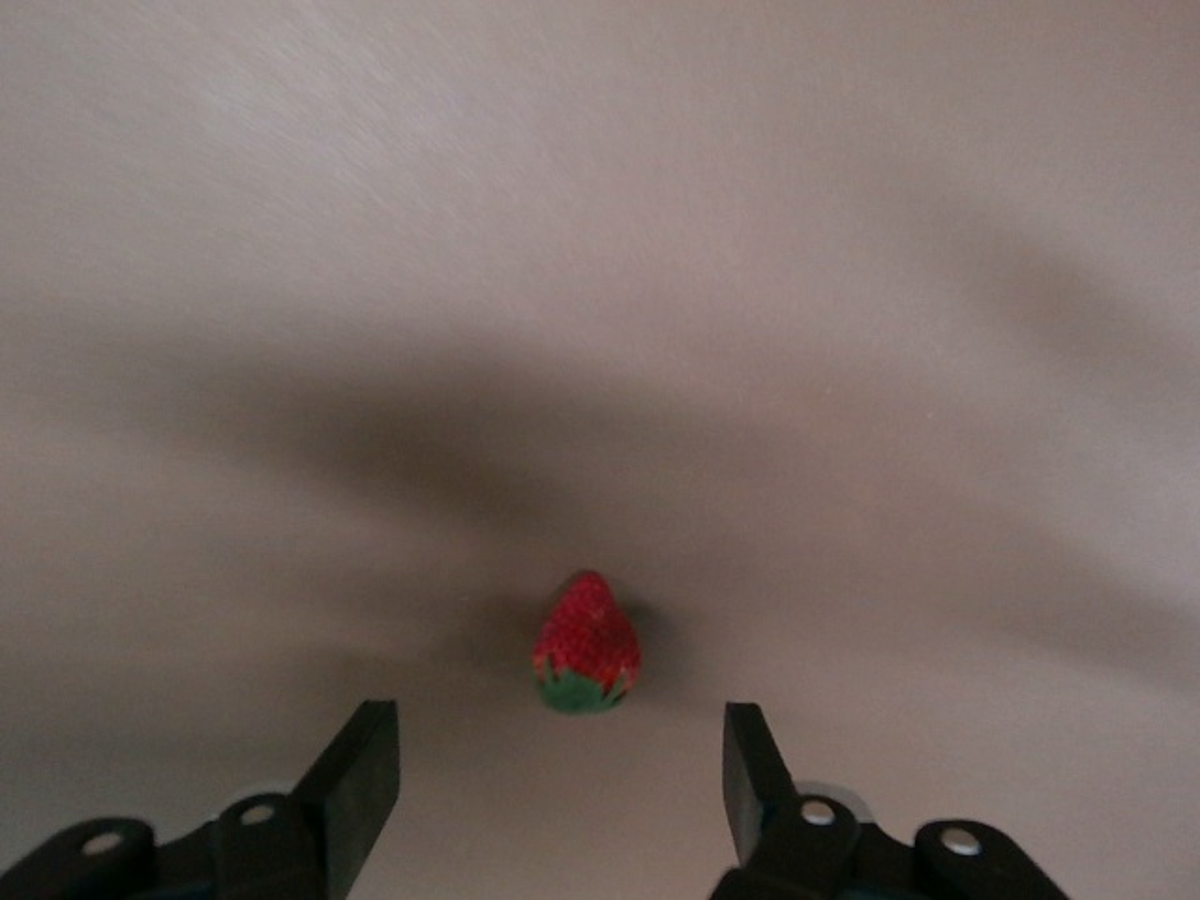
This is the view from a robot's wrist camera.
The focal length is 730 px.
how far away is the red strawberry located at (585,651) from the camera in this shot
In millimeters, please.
about 199 mm

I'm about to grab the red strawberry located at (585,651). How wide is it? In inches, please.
about 1.2 in

